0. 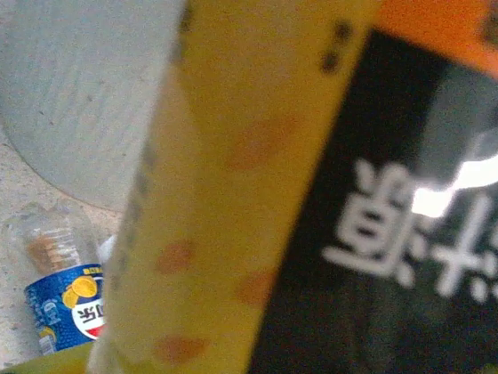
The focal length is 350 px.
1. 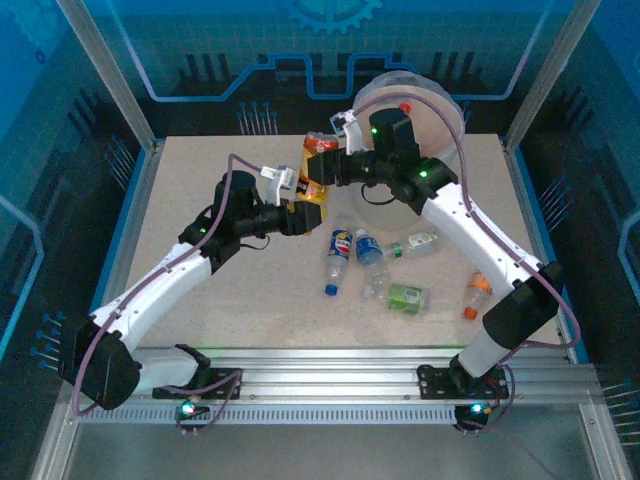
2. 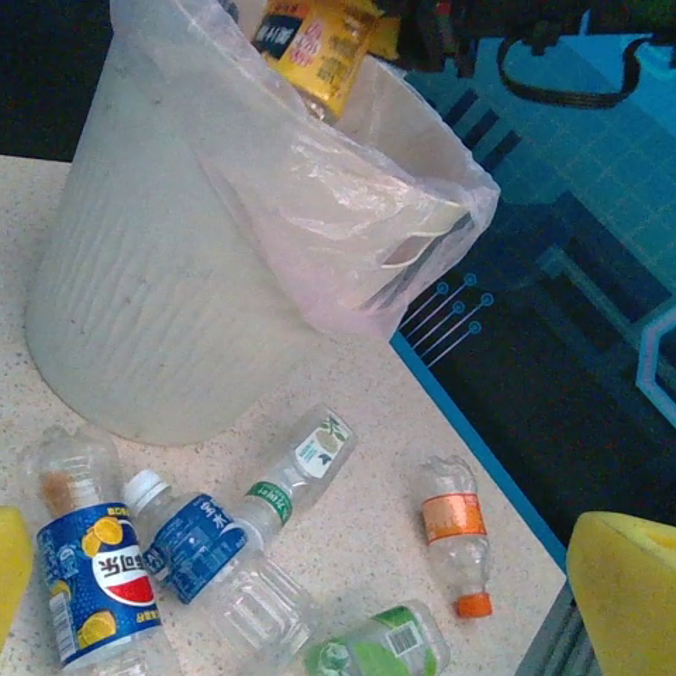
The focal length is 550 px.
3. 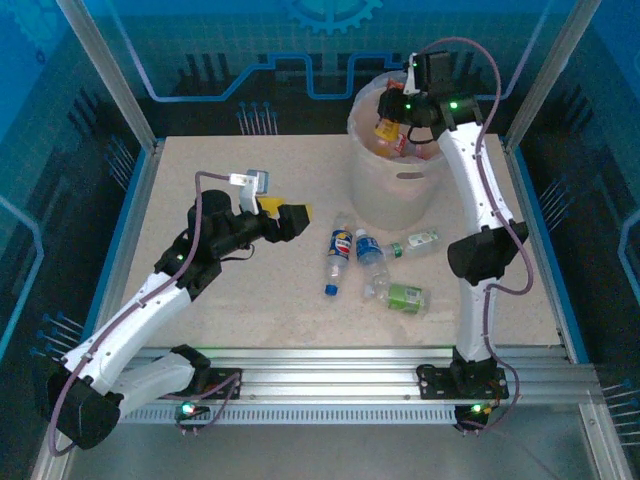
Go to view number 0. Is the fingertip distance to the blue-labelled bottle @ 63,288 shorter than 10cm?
Nope
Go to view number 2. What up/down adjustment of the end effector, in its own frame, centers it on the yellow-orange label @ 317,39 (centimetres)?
That's 8.2cm up, gripper frame.
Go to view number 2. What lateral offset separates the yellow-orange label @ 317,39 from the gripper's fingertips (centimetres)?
For the yellow-orange label @ 317,39: 0.9cm right.
